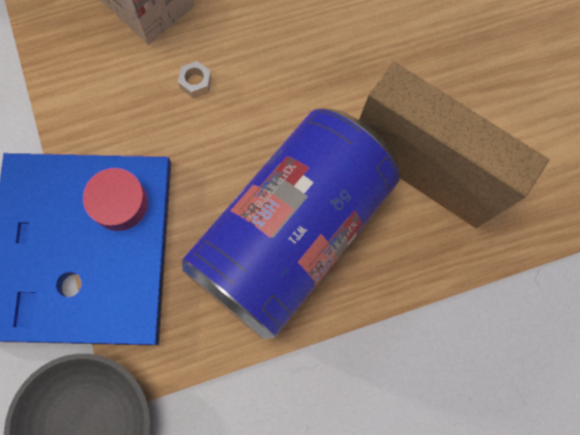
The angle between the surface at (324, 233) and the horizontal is 38 degrees.
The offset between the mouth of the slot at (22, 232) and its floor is 0.4 centimetres.
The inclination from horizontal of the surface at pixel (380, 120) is 90 degrees.
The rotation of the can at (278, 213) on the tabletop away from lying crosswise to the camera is 51 degrees.
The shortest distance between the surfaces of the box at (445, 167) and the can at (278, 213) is 0.9 centimetres.
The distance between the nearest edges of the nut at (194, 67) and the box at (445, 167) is 9.9 centimetres.
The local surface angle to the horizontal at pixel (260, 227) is 12 degrees.
